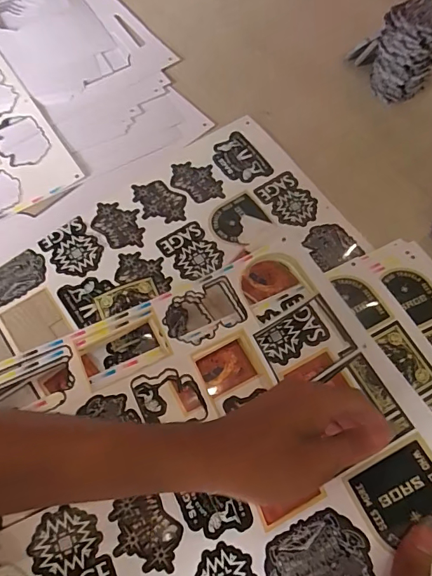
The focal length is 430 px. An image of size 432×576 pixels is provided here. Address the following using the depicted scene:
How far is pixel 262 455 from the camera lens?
238 mm

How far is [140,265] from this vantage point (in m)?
0.495

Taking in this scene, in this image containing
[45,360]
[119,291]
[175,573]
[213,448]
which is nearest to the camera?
[213,448]

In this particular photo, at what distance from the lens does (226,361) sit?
0.411 meters

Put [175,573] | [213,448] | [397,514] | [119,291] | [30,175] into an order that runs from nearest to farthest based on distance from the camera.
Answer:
[213,448], [397,514], [175,573], [119,291], [30,175]

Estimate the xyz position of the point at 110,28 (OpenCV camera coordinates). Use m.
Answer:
(-0.149, -0.366, 0.662)

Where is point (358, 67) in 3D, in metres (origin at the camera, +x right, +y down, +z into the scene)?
(0.201, -0.306, 0.629)

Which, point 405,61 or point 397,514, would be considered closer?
point 397,514

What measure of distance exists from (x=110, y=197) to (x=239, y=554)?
16.13 inches

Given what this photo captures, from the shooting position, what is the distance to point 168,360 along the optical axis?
16.03 inches

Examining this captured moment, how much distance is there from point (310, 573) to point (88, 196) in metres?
0.455

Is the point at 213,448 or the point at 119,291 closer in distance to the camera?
the point at 213,448

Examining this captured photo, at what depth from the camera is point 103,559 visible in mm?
332

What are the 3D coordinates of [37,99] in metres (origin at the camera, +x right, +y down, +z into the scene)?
(-0.232, -0.242, 0.598)

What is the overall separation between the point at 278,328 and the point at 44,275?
26.7cm

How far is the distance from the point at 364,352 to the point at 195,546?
20.8 cm

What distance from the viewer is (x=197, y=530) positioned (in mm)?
334

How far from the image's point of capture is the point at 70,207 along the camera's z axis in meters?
0.528

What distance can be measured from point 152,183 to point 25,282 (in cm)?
18.9

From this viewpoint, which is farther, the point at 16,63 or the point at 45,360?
the point at 16,63

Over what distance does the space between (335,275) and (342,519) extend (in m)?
0.248

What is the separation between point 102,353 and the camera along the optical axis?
0.448 metres

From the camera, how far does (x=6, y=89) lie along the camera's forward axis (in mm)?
601
